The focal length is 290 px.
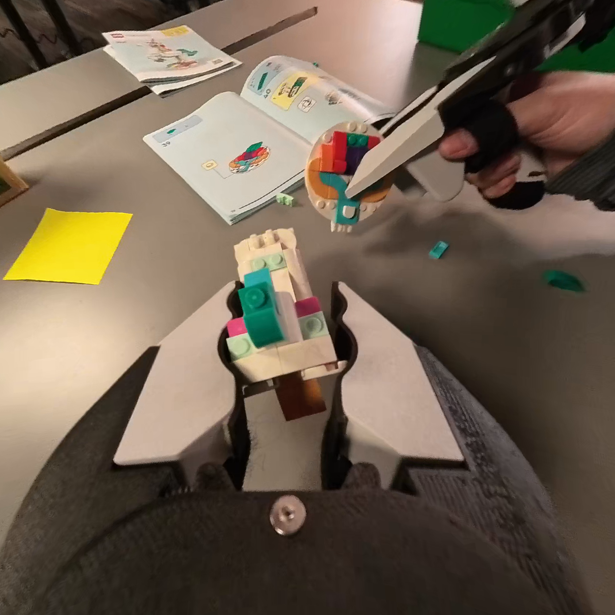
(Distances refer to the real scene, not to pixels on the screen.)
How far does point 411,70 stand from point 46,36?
324.3cm

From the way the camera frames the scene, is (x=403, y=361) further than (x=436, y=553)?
Yes

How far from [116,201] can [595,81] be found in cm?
35.3

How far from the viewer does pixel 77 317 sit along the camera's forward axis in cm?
20.2

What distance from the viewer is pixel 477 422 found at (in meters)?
0.072

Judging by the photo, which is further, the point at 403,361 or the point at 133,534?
the point at 403,361

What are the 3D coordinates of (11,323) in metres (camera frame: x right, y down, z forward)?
(-0.215, 0.012, 0.198)

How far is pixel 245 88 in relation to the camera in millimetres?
353

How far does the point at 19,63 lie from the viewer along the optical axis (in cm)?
189.6

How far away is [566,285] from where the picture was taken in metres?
0.222

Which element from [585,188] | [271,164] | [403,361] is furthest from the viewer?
[271,164]

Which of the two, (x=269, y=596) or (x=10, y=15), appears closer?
(x=269, y=596)

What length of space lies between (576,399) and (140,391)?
0.767 feet

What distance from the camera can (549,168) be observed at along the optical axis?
0.728 feet

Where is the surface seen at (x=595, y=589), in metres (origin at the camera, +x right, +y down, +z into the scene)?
(0.130, 0.129, 0.139)

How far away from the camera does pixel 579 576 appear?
142 mm

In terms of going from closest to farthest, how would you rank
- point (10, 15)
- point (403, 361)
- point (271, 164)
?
1. point (403, 361)
2. point (271, 164)
3. point (10, 15)

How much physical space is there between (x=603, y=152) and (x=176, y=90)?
1.402 ft

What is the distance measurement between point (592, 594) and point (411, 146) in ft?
0.787

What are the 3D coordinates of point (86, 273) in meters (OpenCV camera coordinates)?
(-0.176, -0.027, 0.222)

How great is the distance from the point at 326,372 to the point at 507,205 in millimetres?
233

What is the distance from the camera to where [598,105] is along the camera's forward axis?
0.182 metres

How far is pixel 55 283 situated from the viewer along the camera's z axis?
0.217 meters
